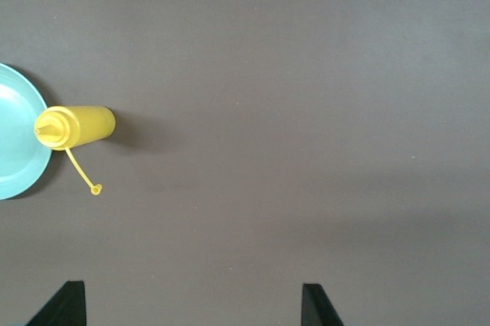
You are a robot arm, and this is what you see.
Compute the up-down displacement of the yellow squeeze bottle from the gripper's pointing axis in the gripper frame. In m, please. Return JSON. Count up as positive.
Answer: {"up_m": 0.065}
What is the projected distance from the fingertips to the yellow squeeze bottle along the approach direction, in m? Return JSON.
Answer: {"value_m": 0.231}
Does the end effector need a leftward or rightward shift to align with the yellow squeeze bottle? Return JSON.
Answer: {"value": "left"}
